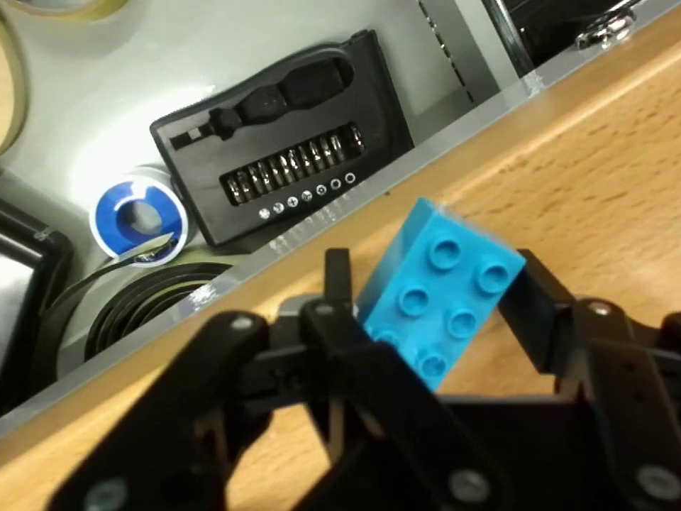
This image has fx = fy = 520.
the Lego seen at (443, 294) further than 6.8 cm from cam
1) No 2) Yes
2)
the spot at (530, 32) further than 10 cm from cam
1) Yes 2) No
1)
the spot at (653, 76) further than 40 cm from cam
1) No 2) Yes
1)
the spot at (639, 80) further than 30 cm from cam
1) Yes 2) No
2)
